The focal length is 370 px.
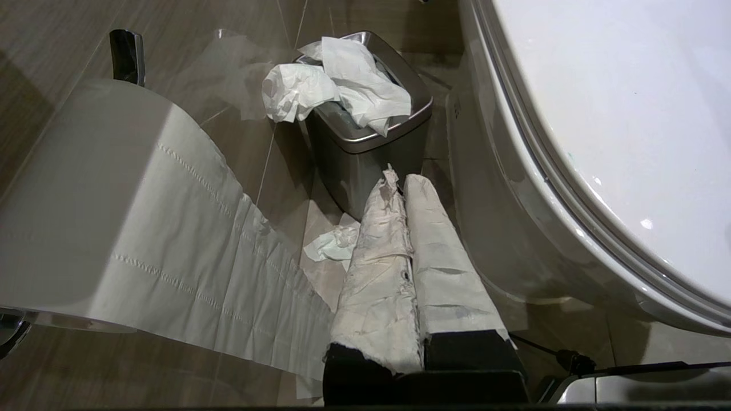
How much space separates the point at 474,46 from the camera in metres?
0.495

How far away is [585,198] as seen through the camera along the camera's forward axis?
1.071 ft

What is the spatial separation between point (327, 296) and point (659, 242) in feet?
1.850

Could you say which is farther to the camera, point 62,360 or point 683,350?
point 683,350

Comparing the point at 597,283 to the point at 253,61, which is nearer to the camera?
the point at 597,283

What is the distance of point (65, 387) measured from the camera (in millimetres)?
231

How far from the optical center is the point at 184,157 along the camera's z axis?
0.181 meters

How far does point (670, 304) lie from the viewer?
308 millimetres

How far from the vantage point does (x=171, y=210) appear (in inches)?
6.74

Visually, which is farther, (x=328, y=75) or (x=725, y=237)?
(x=328, y=75)

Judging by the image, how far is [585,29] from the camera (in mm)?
403

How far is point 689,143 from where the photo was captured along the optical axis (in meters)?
0.338

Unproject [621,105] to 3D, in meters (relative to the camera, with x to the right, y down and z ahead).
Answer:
(0.250, -0.104, 0.358)

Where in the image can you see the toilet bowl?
[514, 228]

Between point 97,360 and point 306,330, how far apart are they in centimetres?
22.3

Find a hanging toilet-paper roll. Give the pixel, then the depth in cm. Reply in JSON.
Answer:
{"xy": [115, 217], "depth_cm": 14.7}

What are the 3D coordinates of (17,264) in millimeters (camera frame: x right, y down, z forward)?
(-123, 19, 131)

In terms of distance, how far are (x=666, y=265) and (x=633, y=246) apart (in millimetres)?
25

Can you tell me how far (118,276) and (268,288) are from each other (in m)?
0.166
